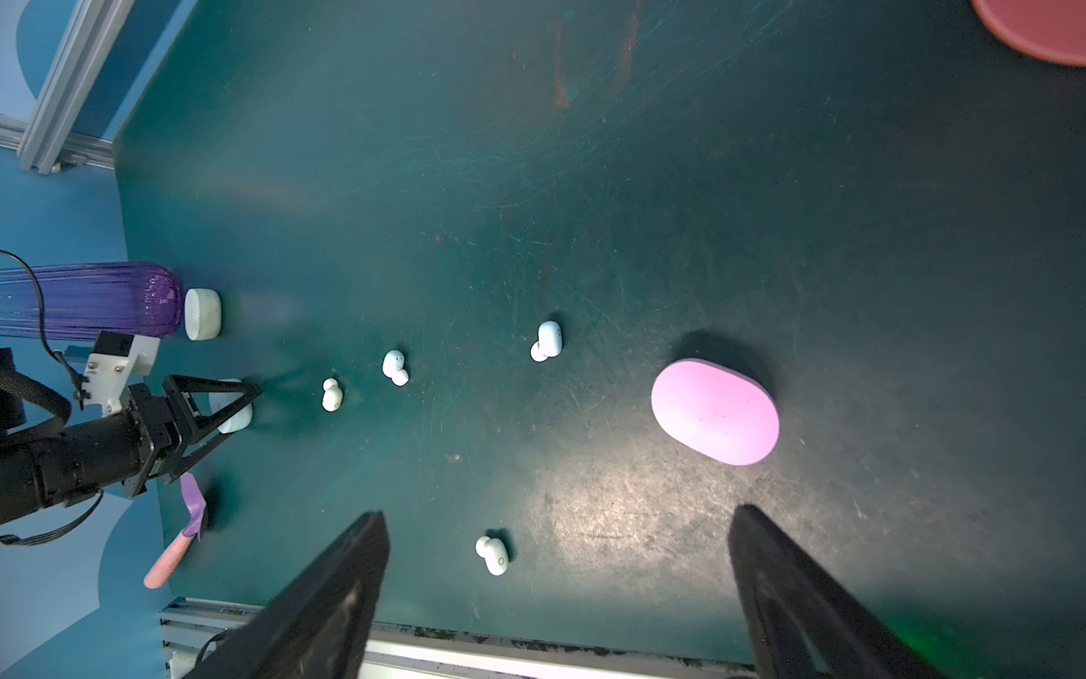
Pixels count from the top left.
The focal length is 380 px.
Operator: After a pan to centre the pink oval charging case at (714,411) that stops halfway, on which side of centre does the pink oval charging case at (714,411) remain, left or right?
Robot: right
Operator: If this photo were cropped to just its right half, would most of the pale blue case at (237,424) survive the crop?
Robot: no
